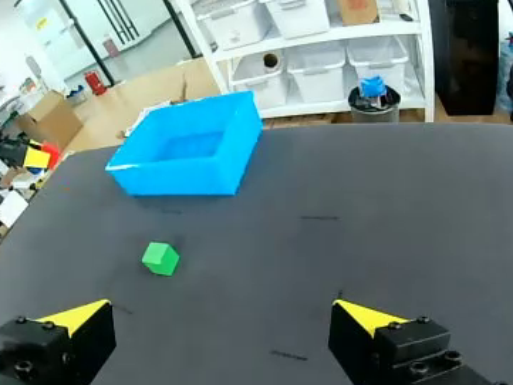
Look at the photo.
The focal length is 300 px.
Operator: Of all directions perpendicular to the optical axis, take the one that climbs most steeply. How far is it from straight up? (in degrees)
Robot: 43
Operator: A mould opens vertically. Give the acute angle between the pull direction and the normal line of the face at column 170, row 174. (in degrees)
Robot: 90
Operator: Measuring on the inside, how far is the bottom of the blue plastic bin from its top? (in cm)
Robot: 7.0
